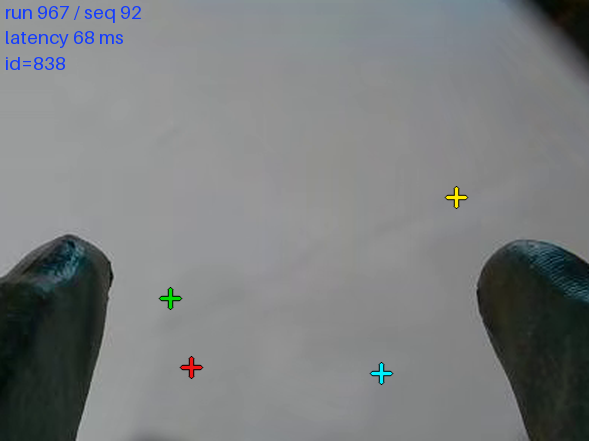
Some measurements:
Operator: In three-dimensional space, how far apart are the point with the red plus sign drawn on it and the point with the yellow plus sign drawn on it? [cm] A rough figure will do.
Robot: 11
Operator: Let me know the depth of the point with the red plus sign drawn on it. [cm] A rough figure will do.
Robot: 13
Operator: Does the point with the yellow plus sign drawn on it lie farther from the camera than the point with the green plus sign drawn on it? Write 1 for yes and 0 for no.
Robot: 1
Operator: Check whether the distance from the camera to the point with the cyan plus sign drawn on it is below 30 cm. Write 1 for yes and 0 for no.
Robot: 1
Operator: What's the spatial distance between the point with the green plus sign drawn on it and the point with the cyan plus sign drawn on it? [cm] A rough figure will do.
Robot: 5
